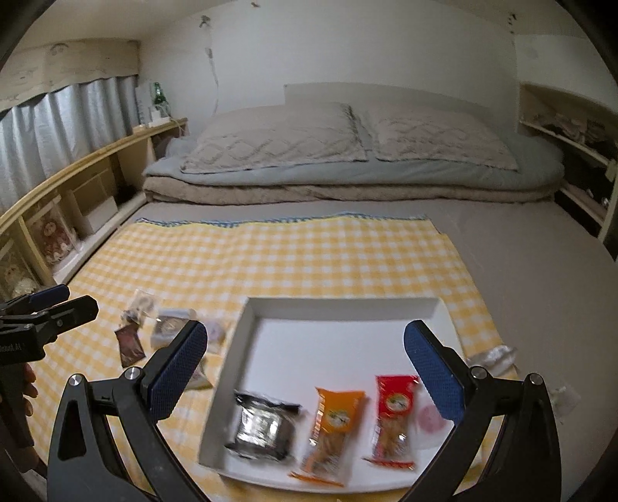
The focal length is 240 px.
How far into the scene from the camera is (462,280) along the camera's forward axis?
0.408m

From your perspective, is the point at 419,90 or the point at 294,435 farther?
the point at 419,90

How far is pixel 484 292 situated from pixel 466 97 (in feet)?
3.627

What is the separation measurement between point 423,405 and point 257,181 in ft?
2.469

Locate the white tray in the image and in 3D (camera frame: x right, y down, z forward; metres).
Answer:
[340,305], at (0.050, 0.077, 0.351)

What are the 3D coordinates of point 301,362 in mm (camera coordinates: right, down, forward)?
(-7, 152, 313)

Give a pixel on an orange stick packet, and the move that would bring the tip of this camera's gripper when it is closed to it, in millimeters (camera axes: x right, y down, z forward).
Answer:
(332, 429), offset (27, 156, 82)

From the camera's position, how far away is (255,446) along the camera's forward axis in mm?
191

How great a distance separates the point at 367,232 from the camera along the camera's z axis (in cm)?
55.3

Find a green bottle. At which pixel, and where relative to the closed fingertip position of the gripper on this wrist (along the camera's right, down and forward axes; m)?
(157, 93), offset (-0.771, -0.869, 0.718)

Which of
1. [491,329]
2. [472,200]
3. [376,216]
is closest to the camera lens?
[491,329]

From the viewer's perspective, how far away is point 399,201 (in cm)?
73.6

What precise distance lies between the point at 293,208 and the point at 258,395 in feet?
1.865

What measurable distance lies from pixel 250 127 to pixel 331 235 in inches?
23.92

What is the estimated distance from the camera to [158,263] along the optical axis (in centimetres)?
51.2

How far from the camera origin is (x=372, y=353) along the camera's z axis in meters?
0.315

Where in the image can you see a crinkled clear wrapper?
(493, 357)

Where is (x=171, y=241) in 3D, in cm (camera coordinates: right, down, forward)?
(-37.3, -3.6, 58.7)

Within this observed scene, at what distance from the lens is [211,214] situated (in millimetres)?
736

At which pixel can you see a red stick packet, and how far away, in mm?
[394, 417], 214 mm

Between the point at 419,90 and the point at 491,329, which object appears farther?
the point at 419,90

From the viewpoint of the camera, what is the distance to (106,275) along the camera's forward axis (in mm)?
460

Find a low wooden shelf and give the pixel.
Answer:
(97,174)
